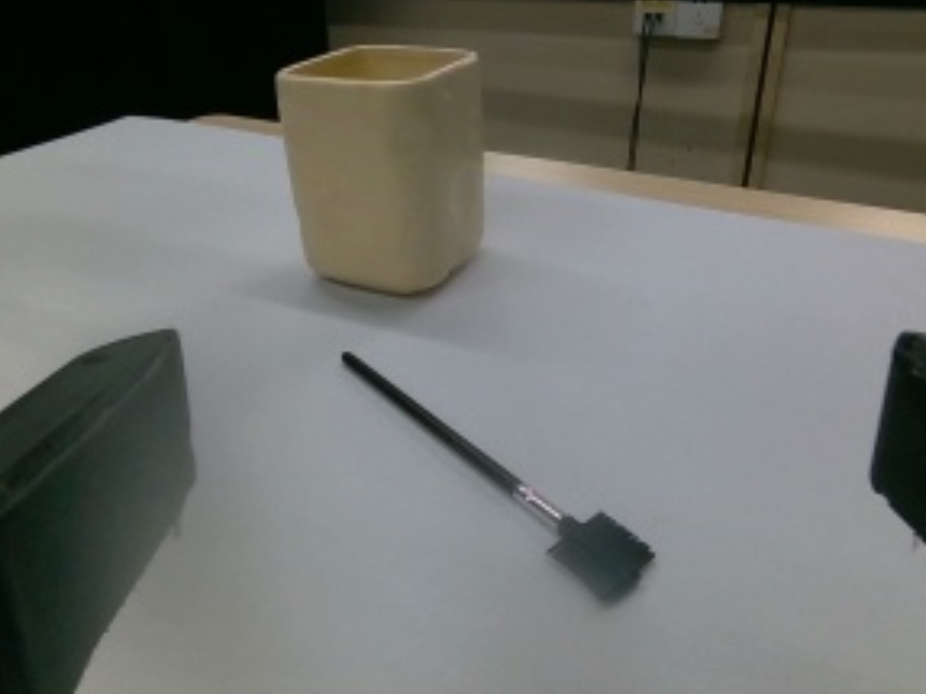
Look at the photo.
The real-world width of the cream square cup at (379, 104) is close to 9.8 centimetres.
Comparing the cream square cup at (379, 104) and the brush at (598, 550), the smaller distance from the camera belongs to the brush.
